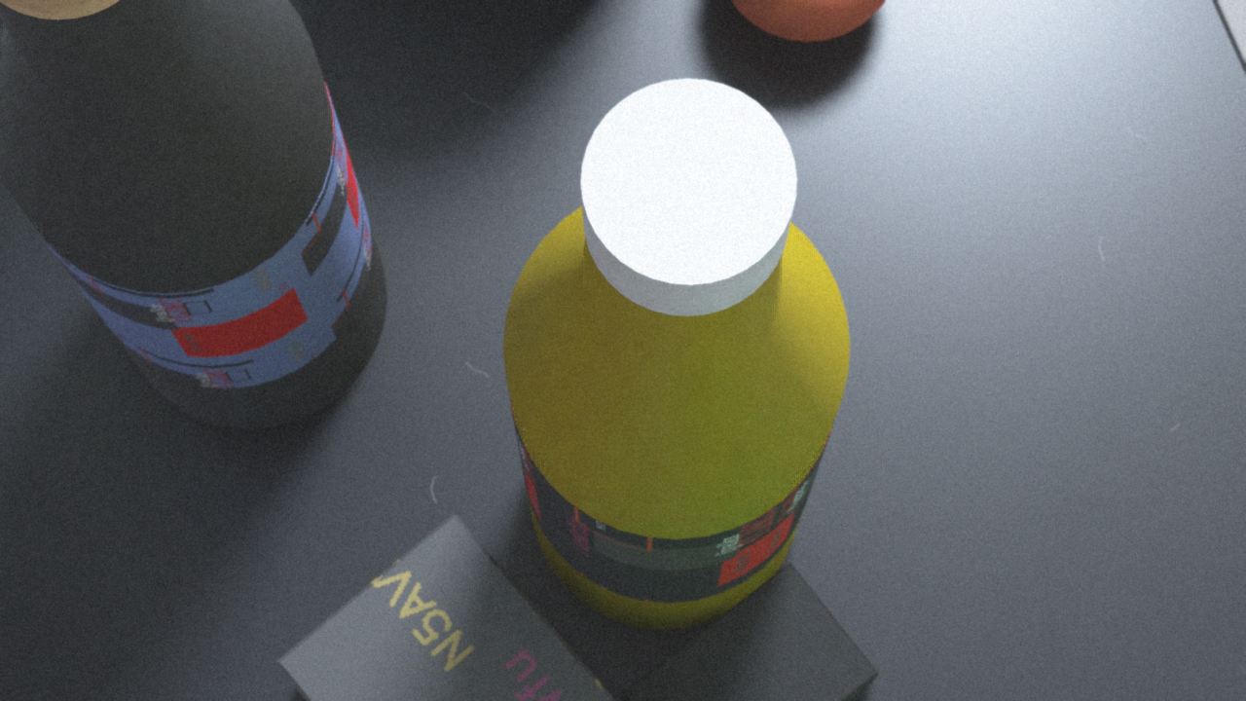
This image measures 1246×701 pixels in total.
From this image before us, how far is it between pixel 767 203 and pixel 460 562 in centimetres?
20.1

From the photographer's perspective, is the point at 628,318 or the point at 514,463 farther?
the point at 514,463

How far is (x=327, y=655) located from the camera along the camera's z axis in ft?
1.80

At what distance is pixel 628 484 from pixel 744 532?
0.04 meters

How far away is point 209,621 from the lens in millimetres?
590

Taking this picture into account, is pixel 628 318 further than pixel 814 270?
No

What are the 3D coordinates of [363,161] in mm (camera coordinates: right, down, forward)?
(-60, -44, 616)

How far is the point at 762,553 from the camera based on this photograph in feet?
1.74

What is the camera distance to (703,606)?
56.2cm

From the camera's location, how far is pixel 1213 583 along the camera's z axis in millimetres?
592

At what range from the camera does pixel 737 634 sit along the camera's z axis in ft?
1.87

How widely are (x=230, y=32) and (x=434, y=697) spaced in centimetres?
16.4

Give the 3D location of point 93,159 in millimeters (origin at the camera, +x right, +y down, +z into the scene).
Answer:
(-88, -32, 444)

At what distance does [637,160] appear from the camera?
14.69 inches

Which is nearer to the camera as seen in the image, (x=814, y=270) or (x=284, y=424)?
(x=814, y=270)

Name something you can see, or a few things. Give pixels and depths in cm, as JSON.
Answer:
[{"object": "bottle", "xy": [675, 361], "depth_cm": 41.0}]

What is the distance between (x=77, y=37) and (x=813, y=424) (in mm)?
138

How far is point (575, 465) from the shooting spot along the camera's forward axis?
45.2 centimetres
